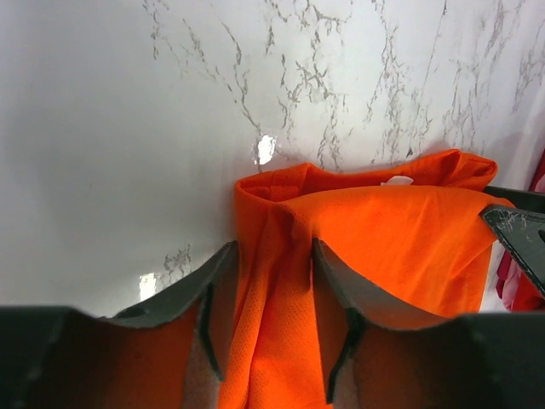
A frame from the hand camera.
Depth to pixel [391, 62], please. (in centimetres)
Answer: ~18 centimetres
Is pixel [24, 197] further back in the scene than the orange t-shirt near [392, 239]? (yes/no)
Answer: No
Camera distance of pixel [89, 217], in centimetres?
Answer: ~12 centimetres
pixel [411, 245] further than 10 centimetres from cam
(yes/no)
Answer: Yes
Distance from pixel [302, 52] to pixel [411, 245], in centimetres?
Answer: ~14 centimetres
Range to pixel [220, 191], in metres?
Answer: ~0.14 metres
